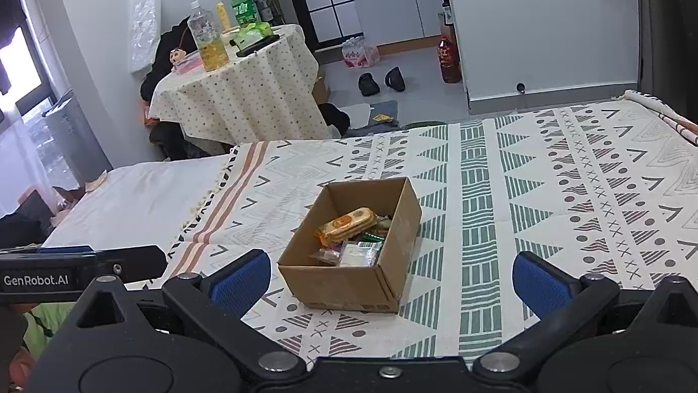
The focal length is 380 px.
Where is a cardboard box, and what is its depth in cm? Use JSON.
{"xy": [322, 286], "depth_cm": 48.3}
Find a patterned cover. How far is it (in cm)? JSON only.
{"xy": [605, 187], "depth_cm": 58.6}
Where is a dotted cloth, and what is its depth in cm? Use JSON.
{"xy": [260, 96], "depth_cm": 111.7}
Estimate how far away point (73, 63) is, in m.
1.32
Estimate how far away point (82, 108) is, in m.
1.47
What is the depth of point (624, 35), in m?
1.52
